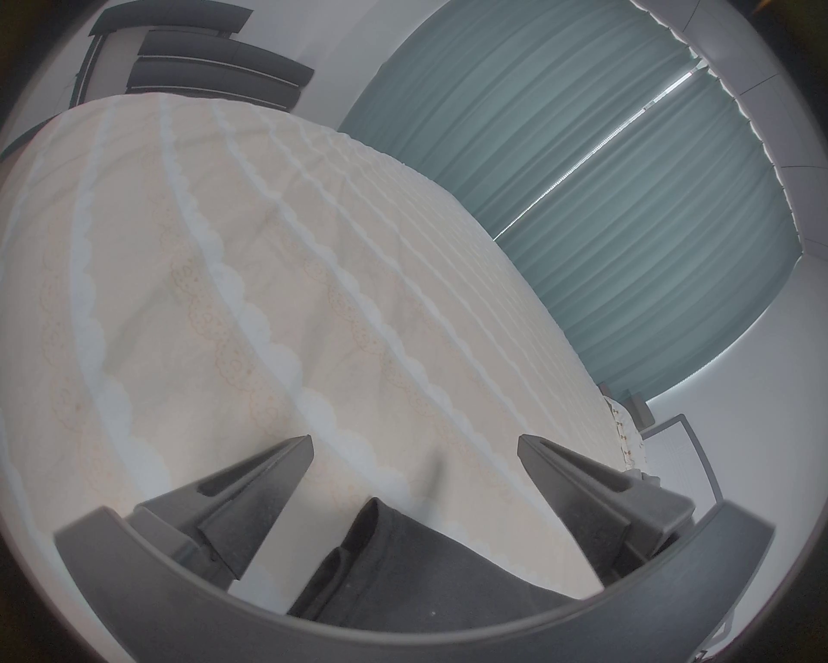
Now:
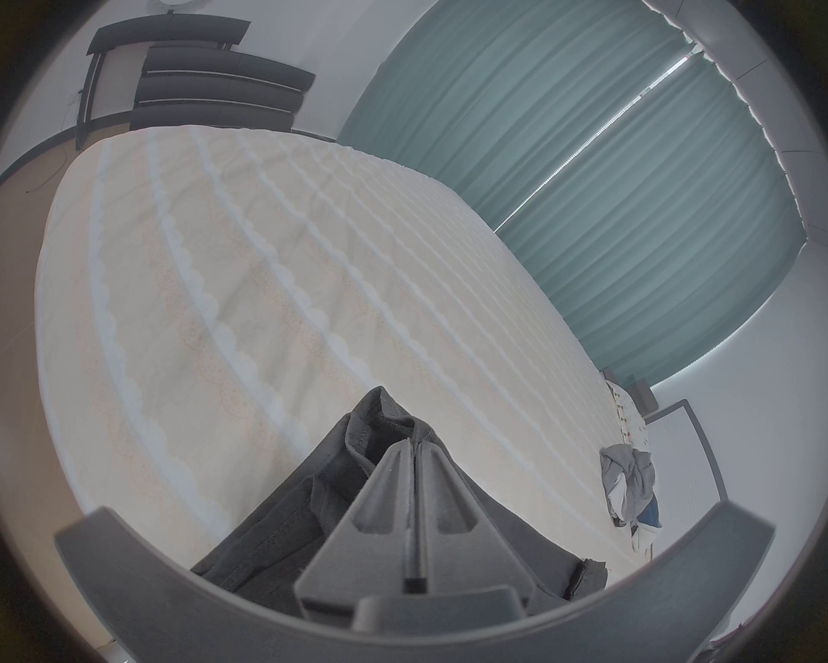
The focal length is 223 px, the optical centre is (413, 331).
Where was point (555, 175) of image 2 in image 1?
[558, 185]
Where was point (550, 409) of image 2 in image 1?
[572, 445]
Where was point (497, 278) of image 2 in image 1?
[507, 291]
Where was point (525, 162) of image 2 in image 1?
[527, 170]
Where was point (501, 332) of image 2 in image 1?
[522, 357]
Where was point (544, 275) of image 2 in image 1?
[542, 287]
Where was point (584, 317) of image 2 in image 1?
[582, 331]
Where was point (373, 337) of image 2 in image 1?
[376, 389]
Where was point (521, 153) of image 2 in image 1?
[523, 161]
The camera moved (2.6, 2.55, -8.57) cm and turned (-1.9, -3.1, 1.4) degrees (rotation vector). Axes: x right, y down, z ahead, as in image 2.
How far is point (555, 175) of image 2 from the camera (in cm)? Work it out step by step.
Same point in image 1: (558, 185)
Lens distortion: too large to triangulate
Estimated depth ≈ 105.0 cm
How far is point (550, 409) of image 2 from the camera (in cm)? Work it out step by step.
Same point in image 1: (572, 445)
Lens distortion: too large to triangulate
Estimated depth ≈ 38.5 cm
